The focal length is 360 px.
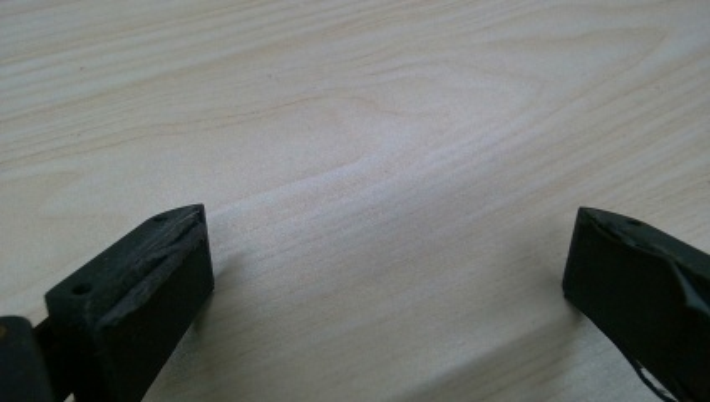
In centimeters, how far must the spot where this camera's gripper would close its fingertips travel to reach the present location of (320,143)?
3.4

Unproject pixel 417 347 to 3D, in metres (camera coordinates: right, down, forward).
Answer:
(0.016, 0.037, 0.093)

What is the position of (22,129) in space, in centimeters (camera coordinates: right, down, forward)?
(-11.3, -2.4, 12.3)

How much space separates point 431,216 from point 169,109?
97 mm

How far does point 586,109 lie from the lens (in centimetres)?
12.6

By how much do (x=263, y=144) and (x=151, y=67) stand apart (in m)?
0.06

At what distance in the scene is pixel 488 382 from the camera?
0.09m

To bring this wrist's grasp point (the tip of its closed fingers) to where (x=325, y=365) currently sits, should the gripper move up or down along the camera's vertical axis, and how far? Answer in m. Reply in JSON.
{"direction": "down", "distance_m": 0.034}

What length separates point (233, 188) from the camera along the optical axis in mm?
113

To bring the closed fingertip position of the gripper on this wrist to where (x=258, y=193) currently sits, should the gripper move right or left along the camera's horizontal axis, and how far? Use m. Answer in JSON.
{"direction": "left", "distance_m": 0.039}

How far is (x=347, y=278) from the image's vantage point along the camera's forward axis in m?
0.10

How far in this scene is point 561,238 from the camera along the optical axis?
0.11 meters

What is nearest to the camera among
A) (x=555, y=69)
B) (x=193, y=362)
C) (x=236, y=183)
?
(x=193, y=362)

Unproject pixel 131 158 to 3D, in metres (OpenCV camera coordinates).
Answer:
(-0.073, -0.014, 0.118)

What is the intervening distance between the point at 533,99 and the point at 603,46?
1.66 inches

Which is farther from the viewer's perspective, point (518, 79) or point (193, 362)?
point (518, 79)

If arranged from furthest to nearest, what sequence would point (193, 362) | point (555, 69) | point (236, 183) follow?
point (555, 69)
point (236, 183)
point (193, 362)

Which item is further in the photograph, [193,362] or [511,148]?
[511,148]

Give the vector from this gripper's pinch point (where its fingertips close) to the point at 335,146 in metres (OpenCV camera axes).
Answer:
(-0.016, -0.025, 0.006)

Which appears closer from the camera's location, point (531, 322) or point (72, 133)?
point (531, 322)

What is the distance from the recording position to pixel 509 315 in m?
0.10

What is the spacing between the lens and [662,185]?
0.370 feet

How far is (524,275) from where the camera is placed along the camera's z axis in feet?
0.33

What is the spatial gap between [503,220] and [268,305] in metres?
0.07

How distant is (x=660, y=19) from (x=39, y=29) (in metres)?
0.25

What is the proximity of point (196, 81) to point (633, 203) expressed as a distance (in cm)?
15.2

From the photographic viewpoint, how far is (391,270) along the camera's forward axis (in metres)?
0.10
